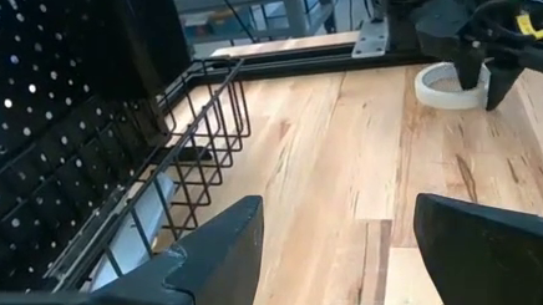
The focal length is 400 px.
Say whether the point at [0, 300] is located less than 1.7 cm from the camera that shot this. (yes/no)
Answer:
No
Estimate how far from the lens the point at [478, 199] is. [centimeters] Use a full sentence.
Answer:
The point at [478, 199] appears at a camera distance of 32.8 cm.
What's the extra depth of the point at [218, 21] beyond the point at [218, 285] in centimeters? Use a full sentence.
Answer:
The point at [218, 21] is farther from the camera than the point at [218, 285] by 241.2 cm.
Could you check if the point at [319, 10] is closer to the camera than 100 cm? (yes/no)
Answer:
No
is the point at [243, 281] closer than 15 cm to the camera
(yes/no)
Answer:
Yes
Camera-to-point at [477, 291] range in centimeters? Use a full sentence.
Answer:
The point at [477, 291] has a depth from the camera of 7.5 cm.
dist the point at [243, 281] to the point at [0, 300] in centimeters? Use a full sentence.
Answer:
In the real scene, the point at [243, 281] and the point at [0, 300] are separated by 5.3 cm, point to point.
